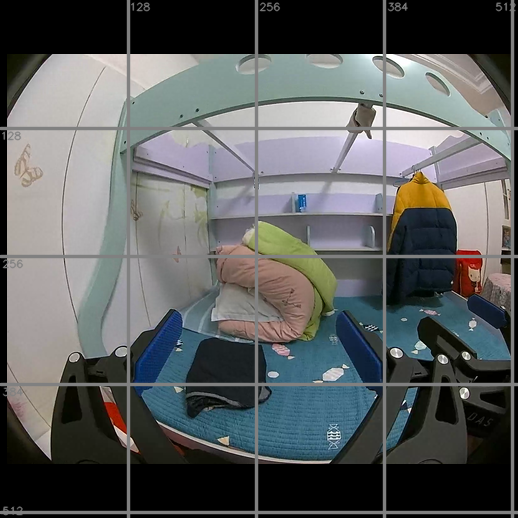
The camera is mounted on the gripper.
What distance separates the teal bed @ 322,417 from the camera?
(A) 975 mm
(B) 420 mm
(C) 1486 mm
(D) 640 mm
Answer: (B) 420 mm
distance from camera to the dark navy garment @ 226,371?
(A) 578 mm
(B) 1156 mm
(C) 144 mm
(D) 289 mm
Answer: (A) 578 mm
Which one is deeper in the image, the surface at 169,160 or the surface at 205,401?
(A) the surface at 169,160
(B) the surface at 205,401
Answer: (A) the surface at 169,160
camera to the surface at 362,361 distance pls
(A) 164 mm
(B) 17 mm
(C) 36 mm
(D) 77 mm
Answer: (D) 77 mm
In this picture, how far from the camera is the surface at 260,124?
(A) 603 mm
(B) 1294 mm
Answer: (B) 1294 mm
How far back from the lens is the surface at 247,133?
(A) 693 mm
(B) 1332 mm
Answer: (B) 1332 mm
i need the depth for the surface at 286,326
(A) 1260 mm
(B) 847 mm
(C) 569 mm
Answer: (B) 847 mm
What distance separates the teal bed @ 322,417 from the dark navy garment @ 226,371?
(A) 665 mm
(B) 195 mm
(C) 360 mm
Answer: (C) 360 mm
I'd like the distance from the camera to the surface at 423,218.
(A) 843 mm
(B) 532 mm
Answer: (A) 843 mm
